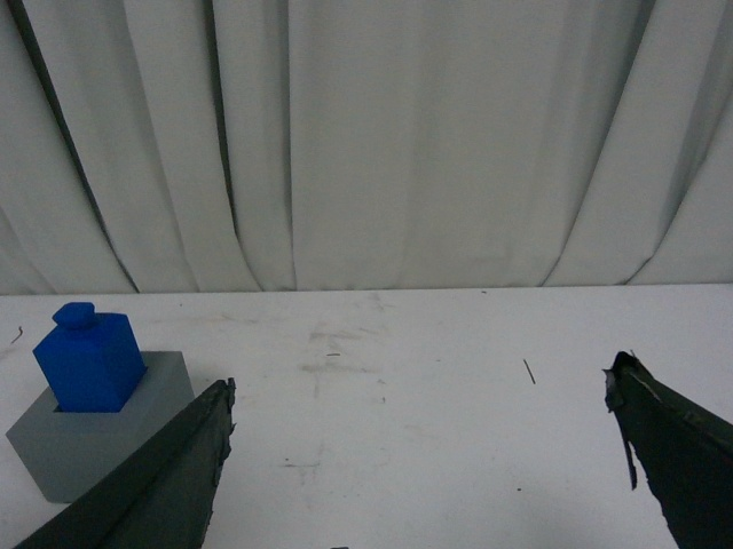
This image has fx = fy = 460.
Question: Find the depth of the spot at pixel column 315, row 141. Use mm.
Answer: 479

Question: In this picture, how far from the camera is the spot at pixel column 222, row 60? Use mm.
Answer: 427

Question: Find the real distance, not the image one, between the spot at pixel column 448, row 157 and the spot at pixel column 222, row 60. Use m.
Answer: 0.248

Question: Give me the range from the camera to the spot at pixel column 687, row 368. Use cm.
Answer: 48.4

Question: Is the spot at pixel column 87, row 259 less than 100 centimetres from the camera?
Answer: Yes.

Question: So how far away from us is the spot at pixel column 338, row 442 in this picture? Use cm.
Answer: 40.0

